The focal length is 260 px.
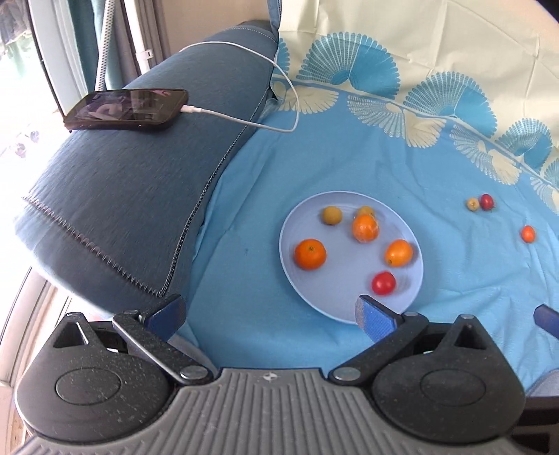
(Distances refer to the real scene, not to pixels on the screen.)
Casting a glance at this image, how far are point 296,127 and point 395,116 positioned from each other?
9.79 inches

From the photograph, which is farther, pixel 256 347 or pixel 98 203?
pixel 256 347

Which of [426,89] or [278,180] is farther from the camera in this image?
[426,89]

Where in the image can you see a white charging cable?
(244, 120)

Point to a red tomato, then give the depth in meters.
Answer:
[383, 282], 0.288 meters

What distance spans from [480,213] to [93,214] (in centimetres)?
58.9

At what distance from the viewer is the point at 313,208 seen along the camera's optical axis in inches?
13.93

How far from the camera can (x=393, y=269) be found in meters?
0.312

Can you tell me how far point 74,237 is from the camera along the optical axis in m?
0.168

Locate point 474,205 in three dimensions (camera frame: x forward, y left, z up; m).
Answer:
(0.376, -0.379, 0.054)

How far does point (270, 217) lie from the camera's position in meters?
0.361

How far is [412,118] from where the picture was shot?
513 millimetres

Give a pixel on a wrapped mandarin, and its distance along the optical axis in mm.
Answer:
(365, 228), 320 mm

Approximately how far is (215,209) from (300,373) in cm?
32.5

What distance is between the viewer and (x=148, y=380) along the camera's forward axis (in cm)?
5.3

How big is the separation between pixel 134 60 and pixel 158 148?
2.175 ft

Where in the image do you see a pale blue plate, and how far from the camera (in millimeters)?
(307, 300), 269 millimeters

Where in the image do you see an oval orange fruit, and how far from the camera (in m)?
(399, 252), 0.304 m

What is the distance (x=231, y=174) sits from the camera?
396 mm

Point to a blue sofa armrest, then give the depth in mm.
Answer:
(122, 195), 207 mm

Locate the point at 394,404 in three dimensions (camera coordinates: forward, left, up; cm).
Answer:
(4.5, -2.8, -3.9)

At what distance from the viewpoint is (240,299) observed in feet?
0.962

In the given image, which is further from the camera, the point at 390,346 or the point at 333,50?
the point at 333,50
